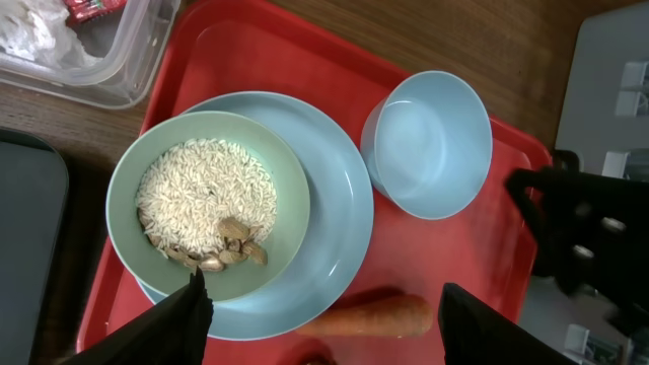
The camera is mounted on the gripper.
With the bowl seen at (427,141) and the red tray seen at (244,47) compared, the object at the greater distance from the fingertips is the bowl.
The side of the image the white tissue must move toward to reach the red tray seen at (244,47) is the right.
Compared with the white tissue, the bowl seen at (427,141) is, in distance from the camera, farther.
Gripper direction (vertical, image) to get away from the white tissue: down.
